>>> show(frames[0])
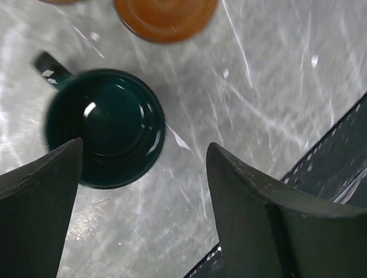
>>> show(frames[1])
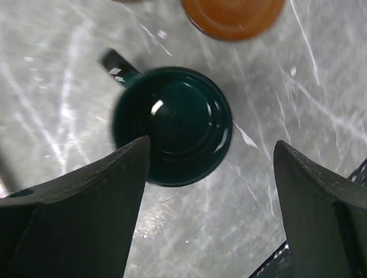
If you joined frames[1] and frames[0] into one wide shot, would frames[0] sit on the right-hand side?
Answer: yes
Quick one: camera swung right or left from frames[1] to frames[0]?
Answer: right
